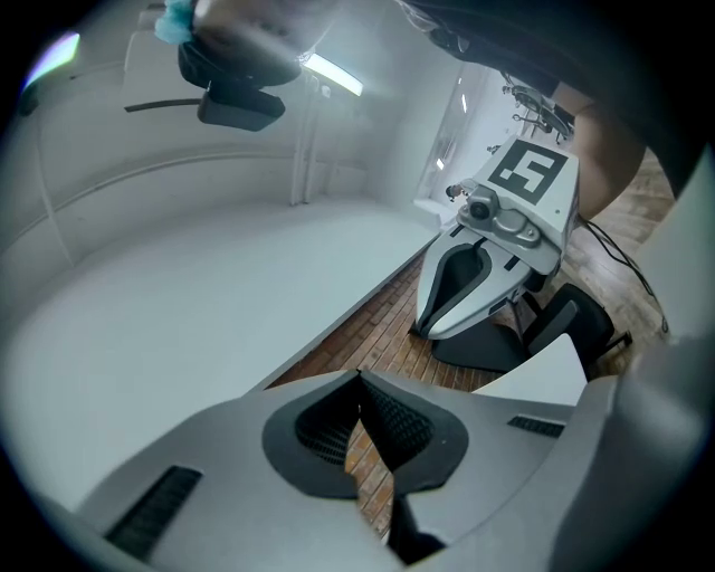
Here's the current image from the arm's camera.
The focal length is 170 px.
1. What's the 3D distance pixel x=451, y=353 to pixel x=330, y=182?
2608mm.
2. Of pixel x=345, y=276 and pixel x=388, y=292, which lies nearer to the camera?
Pixel x=345, y=276.
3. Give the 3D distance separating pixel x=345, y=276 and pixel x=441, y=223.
2528mm.
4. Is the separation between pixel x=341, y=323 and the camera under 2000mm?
Yes.
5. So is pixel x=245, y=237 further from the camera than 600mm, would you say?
Yes.
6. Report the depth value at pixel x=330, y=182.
2291mm.
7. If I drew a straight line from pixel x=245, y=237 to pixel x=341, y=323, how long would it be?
903mm.
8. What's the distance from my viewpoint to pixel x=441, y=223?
2692mm.
